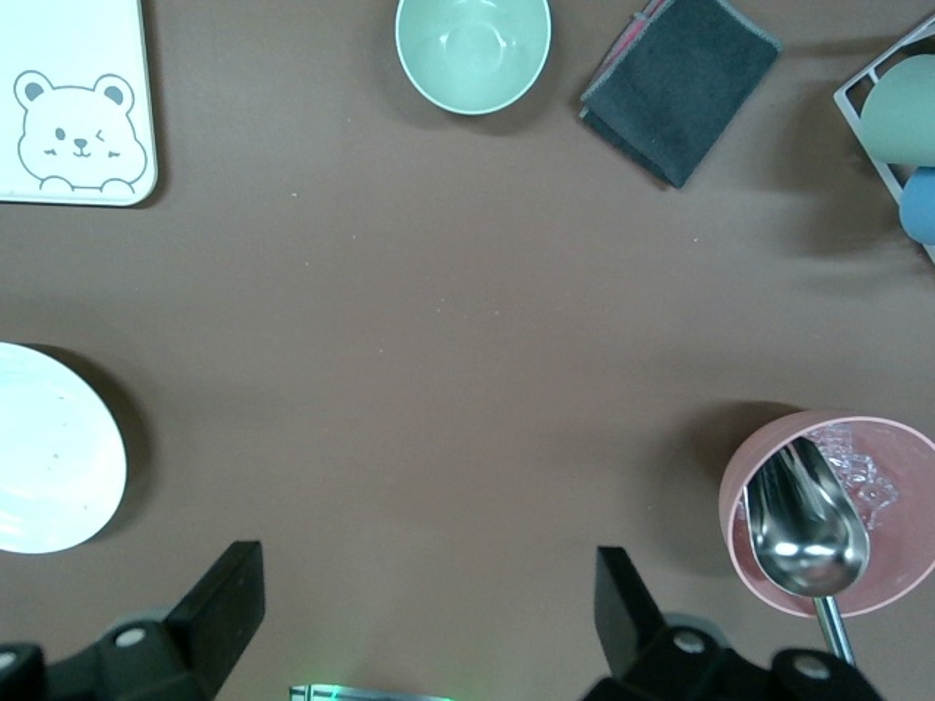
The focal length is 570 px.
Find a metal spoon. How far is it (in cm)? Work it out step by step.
Position in the image: (802, 530)
Endpoints: (773, 582), (865, 529)
Size in the image = √((865 − 773)² + (582 − 529)²) = 106 px
True size ≈ 9.5 cm
Depth = focal length × true size / size in the image = 570 × 9.5 / 106 = 51.1 cm
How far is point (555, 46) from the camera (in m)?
0.487
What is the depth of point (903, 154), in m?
0.448
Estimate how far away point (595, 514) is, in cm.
60.0
